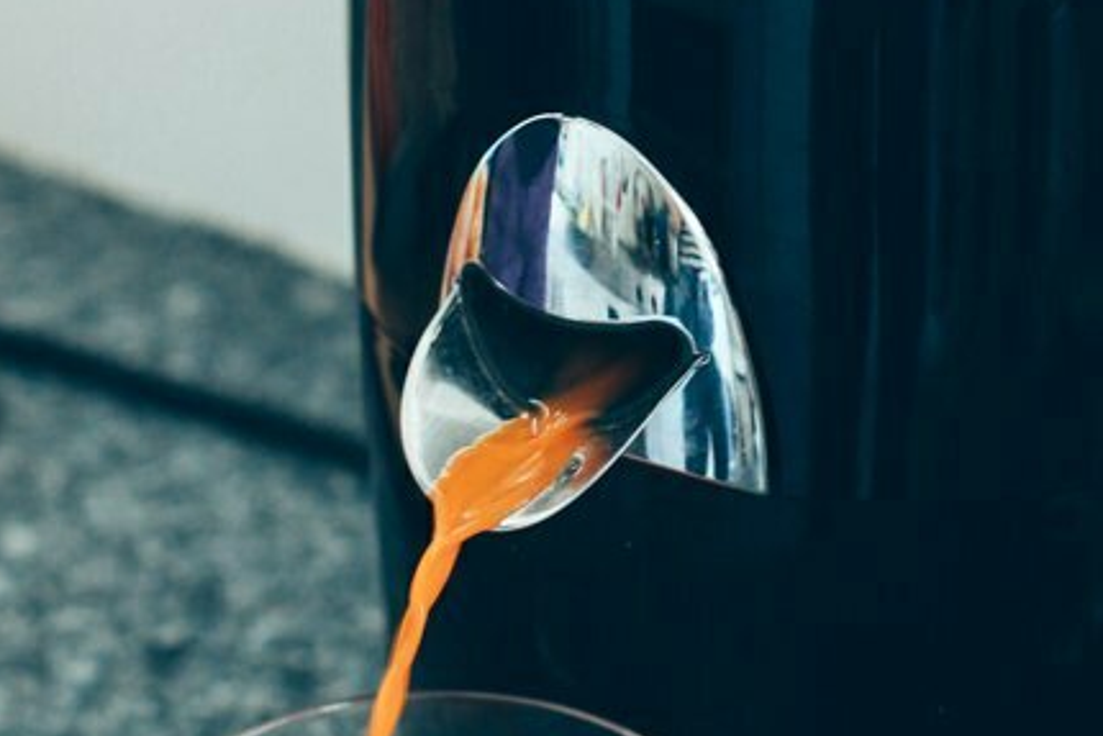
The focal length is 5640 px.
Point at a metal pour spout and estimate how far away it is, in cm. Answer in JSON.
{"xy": [583, 314], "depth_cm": 97.6}
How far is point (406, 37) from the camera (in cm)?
99.3
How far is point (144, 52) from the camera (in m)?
1.38
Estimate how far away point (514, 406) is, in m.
0.99
